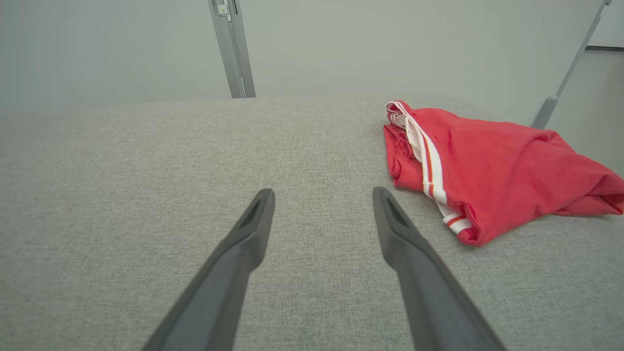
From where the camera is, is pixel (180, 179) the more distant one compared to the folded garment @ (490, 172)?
yes
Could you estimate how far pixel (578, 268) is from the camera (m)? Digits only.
0.179
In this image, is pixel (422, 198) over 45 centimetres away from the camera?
no
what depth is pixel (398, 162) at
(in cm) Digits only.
24.8
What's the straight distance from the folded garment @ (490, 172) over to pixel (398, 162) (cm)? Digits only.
7.8
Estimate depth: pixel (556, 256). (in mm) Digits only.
186
